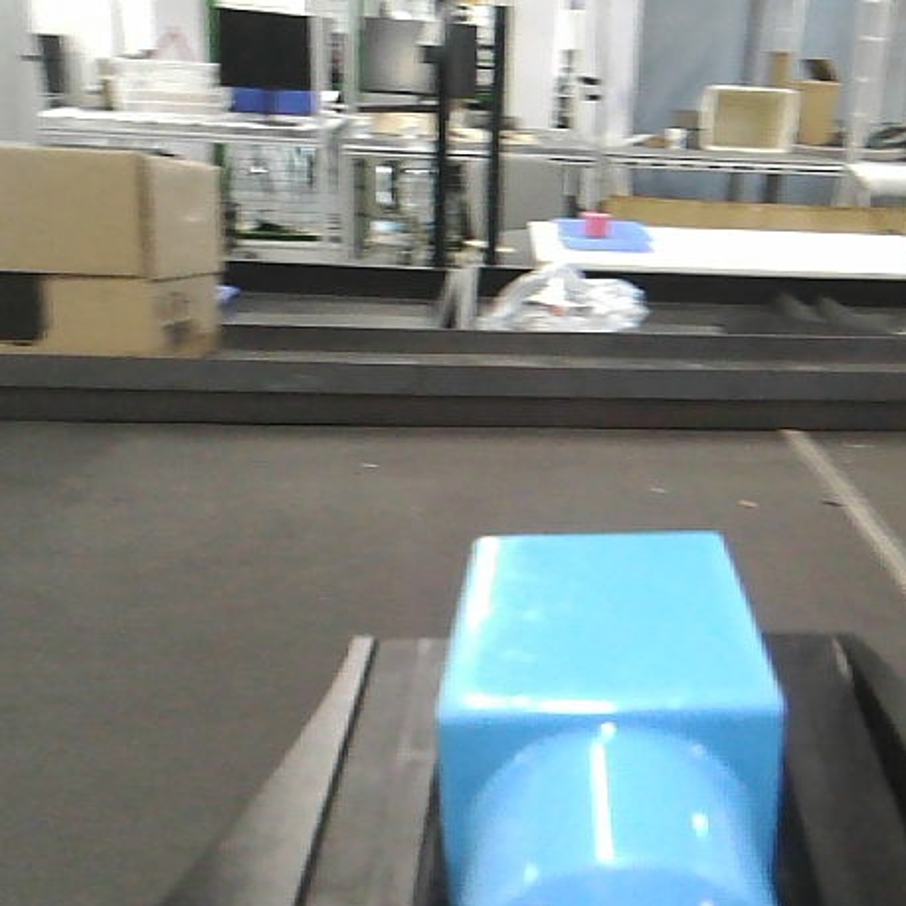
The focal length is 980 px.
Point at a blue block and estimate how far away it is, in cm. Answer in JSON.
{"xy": [612, 711], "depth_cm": 8.4}
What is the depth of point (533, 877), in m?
0.071
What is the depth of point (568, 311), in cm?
176.7
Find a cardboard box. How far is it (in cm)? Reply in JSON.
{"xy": [90, 212], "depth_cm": 98.4}
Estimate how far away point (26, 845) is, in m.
0.534
